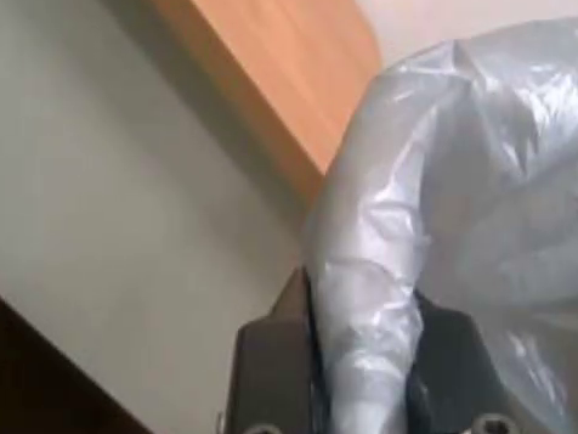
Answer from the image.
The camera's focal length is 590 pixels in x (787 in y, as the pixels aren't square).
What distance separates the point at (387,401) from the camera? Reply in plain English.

The estimated depth of the point at (387,401) from the camera is 10.1 centimeters.

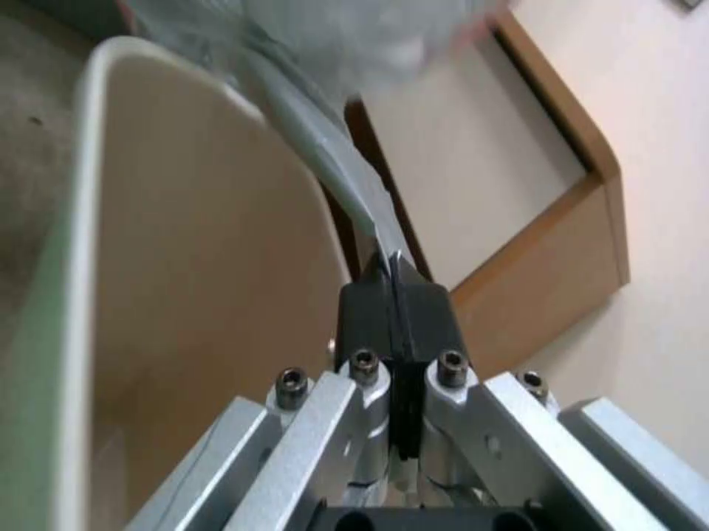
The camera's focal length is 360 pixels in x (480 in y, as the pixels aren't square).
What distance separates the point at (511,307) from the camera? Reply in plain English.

The estimated depth of the point at (511,307) from the camera is 40.6 centimeters.

